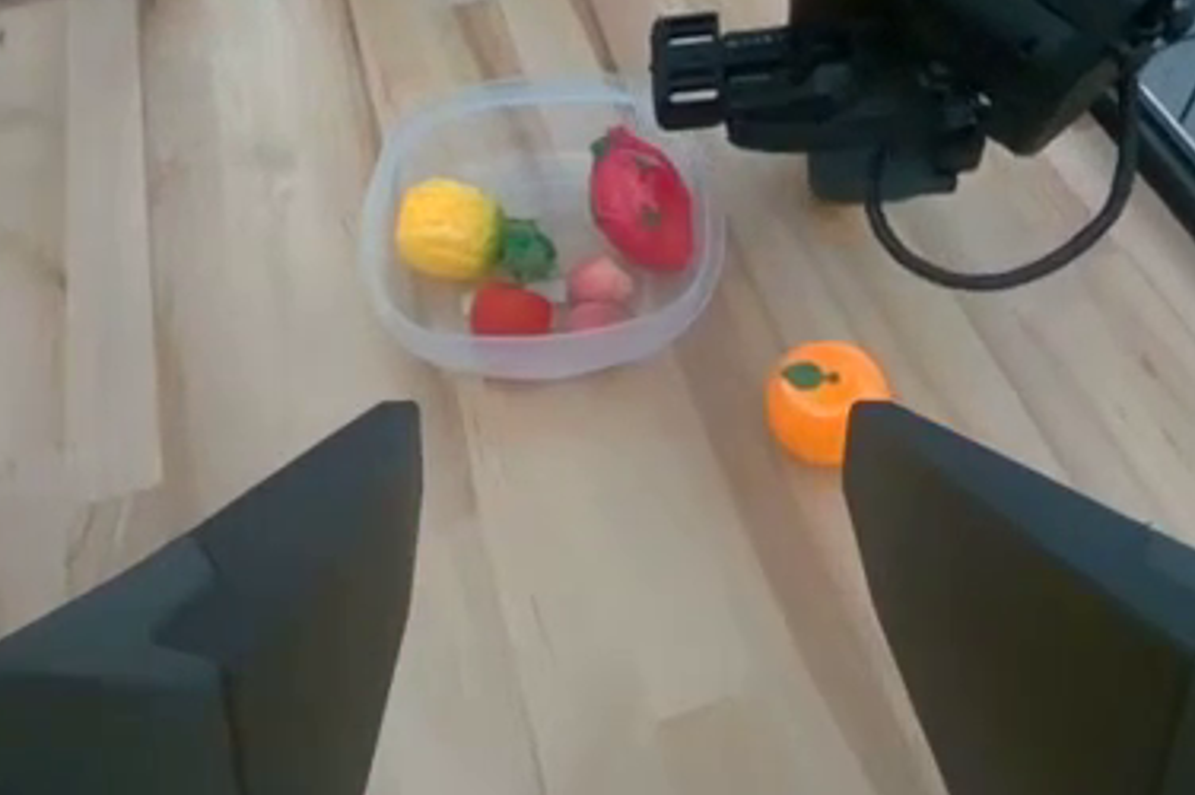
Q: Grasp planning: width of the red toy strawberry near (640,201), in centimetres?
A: 4.7 cm
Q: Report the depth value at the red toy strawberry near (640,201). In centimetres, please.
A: 50.8 cm
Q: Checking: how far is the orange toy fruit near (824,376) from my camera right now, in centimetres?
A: 44.5 cm
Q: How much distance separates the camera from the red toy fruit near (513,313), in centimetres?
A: 49.9 cm
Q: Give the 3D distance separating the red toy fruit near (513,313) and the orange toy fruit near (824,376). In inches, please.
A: 5.9 in
